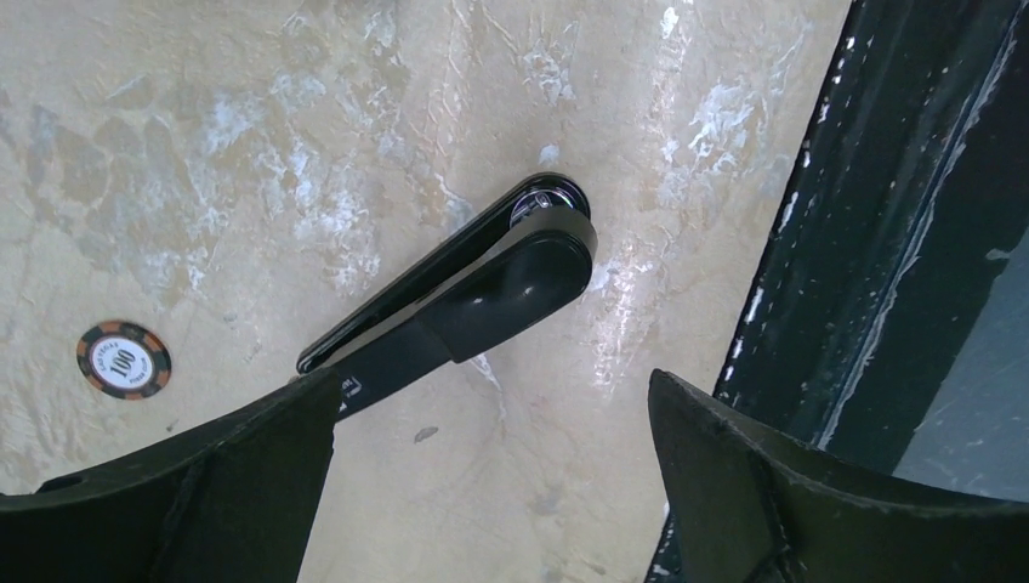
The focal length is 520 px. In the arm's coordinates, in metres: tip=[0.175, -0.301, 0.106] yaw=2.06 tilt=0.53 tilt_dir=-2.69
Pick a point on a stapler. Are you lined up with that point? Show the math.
Stapler: at (509, 270)
Spot straight below the gripper: (496, 335)
Offset right in the picture ≈ 0.004 m
Offset up in the picture ≈ 0.024 m
Picture right, in the arm's axes = (cos(yaw), sin(yaw)) = (cos(2.06), sin(2.06)) = (-0.470, 0.883)
Picture up, in the arm's axes = (-sin(yaw), cos(yaw)) = (-0.883, -0.470)
Move = offset right · picture right + offset up · picture up = 0.004 · (-0.470, 0.883) + 0.024 · (-0.883, -0.470) = (-0.023, -0.008) m
New position = tip + move = (0.175, -0.301) + (-0.023, -0.008) = (0.152, -0.309) m
Length of the move = √((-0.023)² + (-0.008)²) = 0.024 m
Lined up (within 0.02 m)? 0.024 ≥ 0.02, so no
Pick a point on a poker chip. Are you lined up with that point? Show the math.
Poker chip: at (123, 355)
Spot straight below the gripper: (496, 335)
Offset right in the picture ≈ -0.175 m
Offset up in the picture ≈ -0.033 m
Picture right, in the arm's axes = (cos(yaw), sin(yaw)) = (cos(2.06), sin(2.06)) = (-0.470, 0.883)
Picture up, in the arm's axes = (-sin(yaw), cos(yaw)) = (-0.883, -0.470)
Move = offset right · picture right + offset up · picture up = -0.175 · (-0.470, 0.883) + (-0.033) · (-0.883, -0.470) = (0.111, -0.139) m
New position = tip + move = (0.175, -0.301) + (0.111, -0.139) = (0.286, -0.440) m
Length of the move = √(0.111² + (-0.139)²) = 0.178 m
Lined up (within 0.02 m)? 0.178 ≥ 0.02, so no
